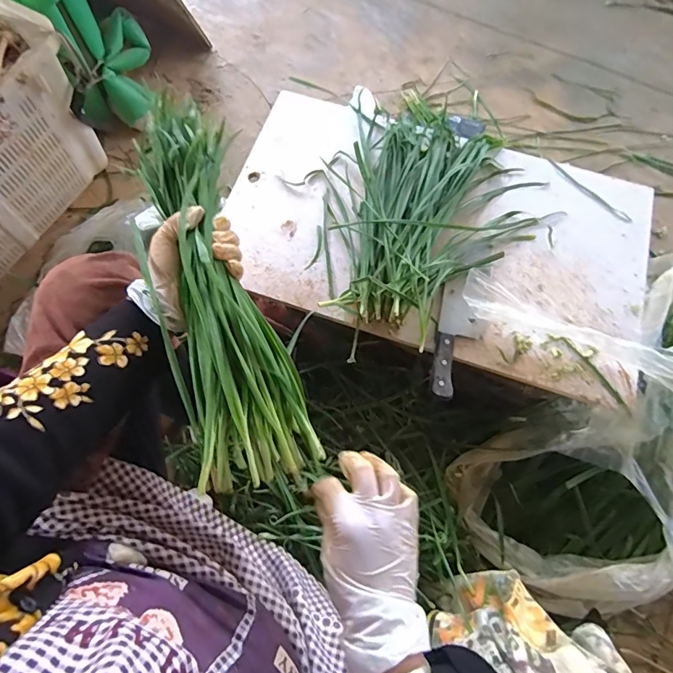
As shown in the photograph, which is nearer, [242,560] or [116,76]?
[242,560]

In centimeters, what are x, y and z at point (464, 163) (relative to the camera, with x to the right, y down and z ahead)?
(20.5, -28.4, 73.5)

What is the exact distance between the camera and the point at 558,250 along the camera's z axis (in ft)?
2.377

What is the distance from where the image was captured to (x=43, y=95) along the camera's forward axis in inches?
31.65

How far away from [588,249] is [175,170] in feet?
2.076

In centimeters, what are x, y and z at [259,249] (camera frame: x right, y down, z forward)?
(-12.6, -13.9, 69.1)

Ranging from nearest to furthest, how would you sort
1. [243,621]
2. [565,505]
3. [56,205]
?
[243,621], [565,505], [56,205]

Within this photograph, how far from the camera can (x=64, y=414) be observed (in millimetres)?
368

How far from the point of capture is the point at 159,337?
43.1 centimetres

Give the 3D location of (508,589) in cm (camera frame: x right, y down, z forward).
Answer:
(19.3, 28.8, 51.7)

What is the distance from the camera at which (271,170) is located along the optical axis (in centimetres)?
74.1

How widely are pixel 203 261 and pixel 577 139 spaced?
1192mm

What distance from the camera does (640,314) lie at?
691 millimetres

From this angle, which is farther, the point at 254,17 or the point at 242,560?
the point at 254,17

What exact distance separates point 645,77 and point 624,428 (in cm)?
119.8

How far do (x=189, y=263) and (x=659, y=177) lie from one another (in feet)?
4.144

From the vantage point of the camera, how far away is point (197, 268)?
16.90 inches

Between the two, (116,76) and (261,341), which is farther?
(116,76)

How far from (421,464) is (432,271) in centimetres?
30.0

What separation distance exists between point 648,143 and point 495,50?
0.493m

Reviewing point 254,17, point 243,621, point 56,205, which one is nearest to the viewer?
point 243,621

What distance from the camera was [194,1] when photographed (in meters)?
1.335

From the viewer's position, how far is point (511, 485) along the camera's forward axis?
2.447 ft
